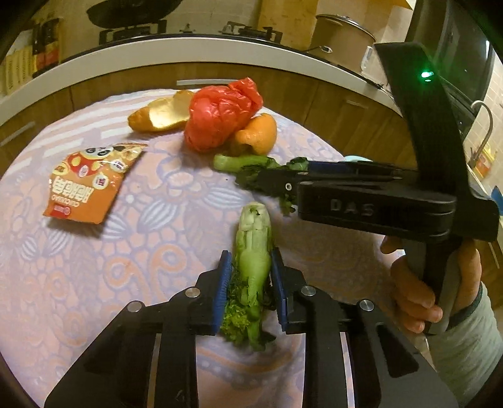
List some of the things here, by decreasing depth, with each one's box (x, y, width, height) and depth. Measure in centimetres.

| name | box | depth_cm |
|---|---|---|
| orange peel | [128, 90, 67, 42] | 20.8 |
| orange peel | [230, 113, 47, 42] | 17.4 |
| red plastic bag | [185, 78, 78, 74] | 14.4 |

